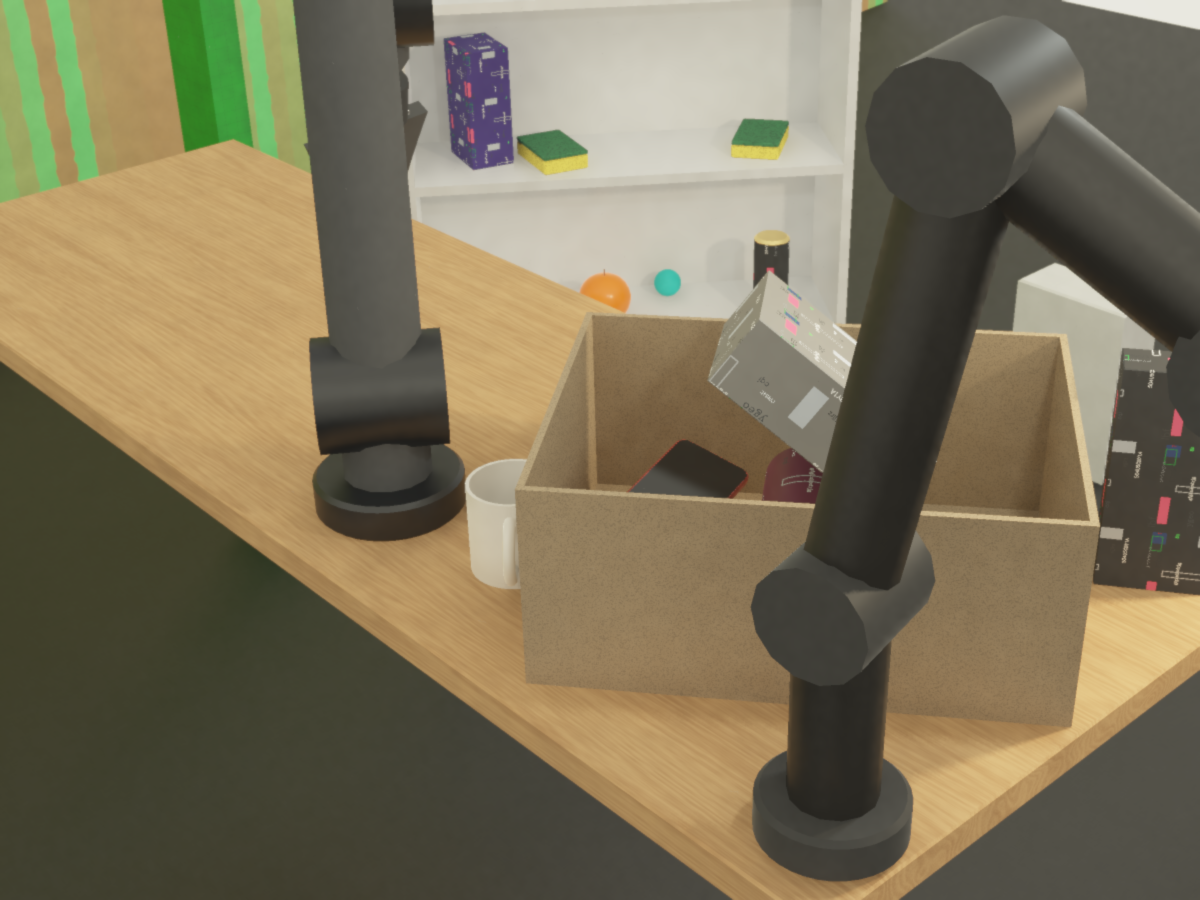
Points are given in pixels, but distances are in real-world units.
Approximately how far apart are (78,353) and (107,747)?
951 millimetres

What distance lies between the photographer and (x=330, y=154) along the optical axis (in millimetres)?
1349

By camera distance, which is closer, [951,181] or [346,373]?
[951,181]

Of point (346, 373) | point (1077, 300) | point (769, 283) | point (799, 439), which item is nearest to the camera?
point (799, 439)

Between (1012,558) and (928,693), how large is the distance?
12.9 centimetres

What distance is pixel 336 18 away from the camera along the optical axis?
1308mm

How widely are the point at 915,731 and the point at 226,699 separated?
5.423 ft

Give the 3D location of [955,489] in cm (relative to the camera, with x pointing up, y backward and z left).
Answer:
(-3.4, -147.2, -30.9)

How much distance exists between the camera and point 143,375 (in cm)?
174.9

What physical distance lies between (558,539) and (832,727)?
0.259 metres

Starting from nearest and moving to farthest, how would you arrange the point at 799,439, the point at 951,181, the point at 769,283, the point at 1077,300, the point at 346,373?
the point at 951,181
the point at 799,439
the point at 769,283
the point at 346,373
the point at 1077,300

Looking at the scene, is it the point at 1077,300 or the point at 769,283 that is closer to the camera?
the point at 769,283

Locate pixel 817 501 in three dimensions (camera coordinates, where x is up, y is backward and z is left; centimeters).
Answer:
(-3.0, -99.5, -12.8)

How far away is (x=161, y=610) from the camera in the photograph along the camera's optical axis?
9.398 feet

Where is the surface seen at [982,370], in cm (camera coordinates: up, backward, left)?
(6.6, -141.3, -31.9)

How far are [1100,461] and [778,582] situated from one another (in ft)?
7.443

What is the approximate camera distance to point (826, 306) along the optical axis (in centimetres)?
261.4

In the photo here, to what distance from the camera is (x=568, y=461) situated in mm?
1373

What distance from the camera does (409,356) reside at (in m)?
1.417

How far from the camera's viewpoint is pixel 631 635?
1.241 metres

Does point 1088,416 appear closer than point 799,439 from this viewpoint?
No

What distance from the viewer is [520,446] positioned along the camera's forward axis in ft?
5.243

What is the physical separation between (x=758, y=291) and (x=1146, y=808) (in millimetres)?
1389
